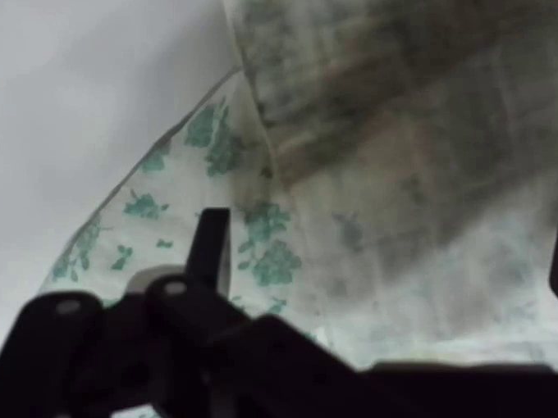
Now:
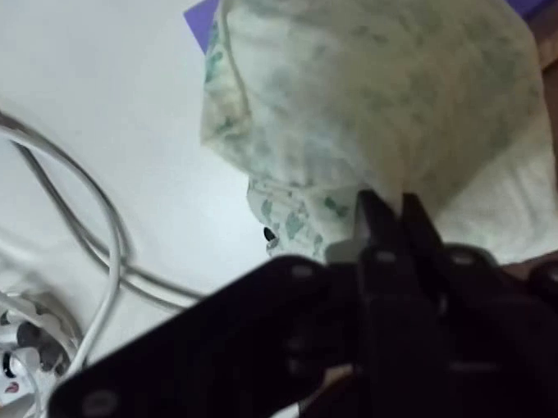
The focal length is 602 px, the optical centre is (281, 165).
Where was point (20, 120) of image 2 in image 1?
out of view
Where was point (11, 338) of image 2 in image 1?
out of view
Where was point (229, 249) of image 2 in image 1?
out of view
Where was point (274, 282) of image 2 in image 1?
on the gripper
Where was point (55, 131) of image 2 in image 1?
out of view
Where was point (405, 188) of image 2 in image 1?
moved
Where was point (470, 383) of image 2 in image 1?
on the gripper
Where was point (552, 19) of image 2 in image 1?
out of view
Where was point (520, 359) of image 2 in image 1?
on the gripper
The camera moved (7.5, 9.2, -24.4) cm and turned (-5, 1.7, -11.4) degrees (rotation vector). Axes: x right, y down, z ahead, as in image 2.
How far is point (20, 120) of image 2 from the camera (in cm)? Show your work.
Match in image 1: out of view, so can't triangulate
Depth by eye ≈ 48.7 cm
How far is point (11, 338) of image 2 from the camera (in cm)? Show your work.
Match in image 1: out of view, so can't triangulate
Depth by eye ≈ 50.1 cm
